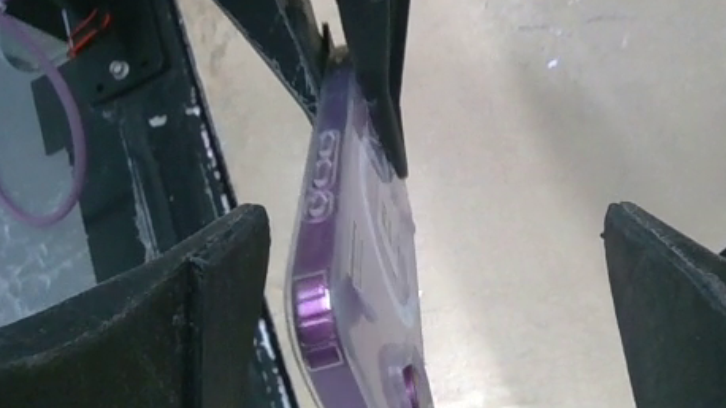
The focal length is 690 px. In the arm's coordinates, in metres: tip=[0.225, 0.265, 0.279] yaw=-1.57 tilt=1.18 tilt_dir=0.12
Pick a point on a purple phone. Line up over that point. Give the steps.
Purple phone: pixel (354, 310)
Going straight down, the gripper lands at: (573, 286)
Gap right in the picture ~ -0.011 m
Gap up in the picture ~ -0.021 m
Picture right, in the arm's axes = (cos(yaw), sin(yaw)) = (cos(-1.57), sin(-1.57)) = (0.001, -1.000)
Picture up, in the arm's axes = (-sin(yaw), cos(yaw)) = (1.000, 0.001)
Move = gap right * picture right + gap up * picture up = -0.011 * (0.001, -1.000) + (-0.021) * (1.000, 0.001) = (-0.021, 0.011) m
Goal = tip + move = (0.225, 0.265) + (-0.021, 0.011) = (0.204, 0.276) m
Distance to move = sqrt((-0.021)**2 + 0.011**2) = 0.024 m
Lined up already (within 0.02 m)? 0.024 >= 0.02, so no
